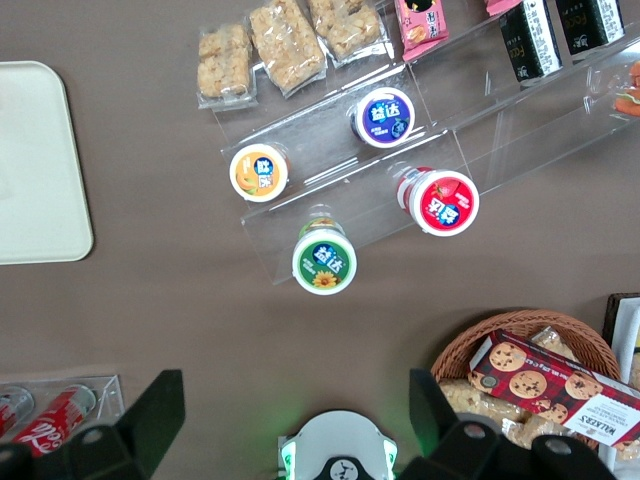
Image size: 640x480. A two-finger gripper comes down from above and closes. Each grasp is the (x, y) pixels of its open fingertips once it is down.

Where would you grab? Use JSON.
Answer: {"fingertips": [[247, 137], [277, 205]]}

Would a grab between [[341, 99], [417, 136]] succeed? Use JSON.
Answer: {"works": false, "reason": "blocked"}

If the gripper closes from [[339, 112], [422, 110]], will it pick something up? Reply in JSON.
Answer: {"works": true}

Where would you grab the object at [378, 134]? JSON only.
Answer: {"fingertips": [[341, 118], [420, 115]]}

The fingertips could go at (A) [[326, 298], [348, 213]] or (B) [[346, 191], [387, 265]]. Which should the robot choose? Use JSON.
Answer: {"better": "A", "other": "misses"}

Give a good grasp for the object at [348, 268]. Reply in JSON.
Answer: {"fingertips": [[283, 257], [363, 251]]}

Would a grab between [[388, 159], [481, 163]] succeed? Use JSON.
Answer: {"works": false, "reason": "slips"}

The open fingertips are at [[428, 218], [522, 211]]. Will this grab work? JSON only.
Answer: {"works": false, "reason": "finger_hits_object"}

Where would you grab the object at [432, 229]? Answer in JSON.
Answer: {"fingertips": [[417, 238], [455, 159]]}

